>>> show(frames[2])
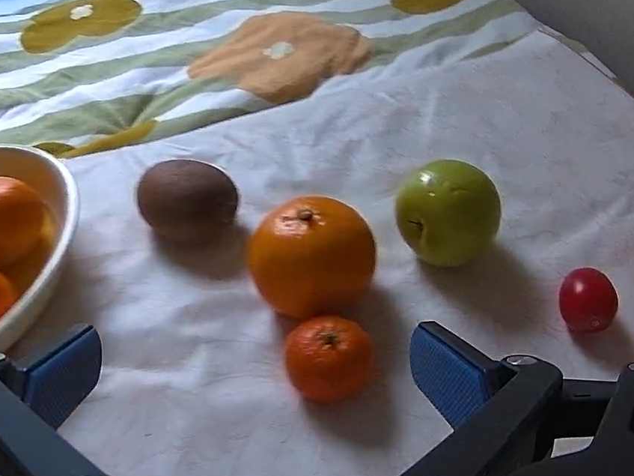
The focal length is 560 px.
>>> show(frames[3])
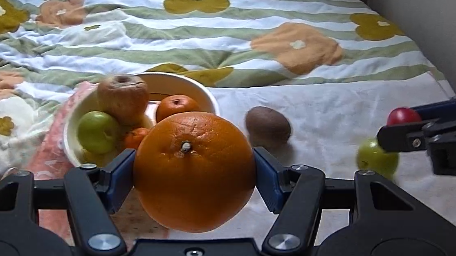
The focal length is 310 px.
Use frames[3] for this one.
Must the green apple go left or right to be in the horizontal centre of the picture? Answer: Left.
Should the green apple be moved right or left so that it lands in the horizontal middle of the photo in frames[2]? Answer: Left.
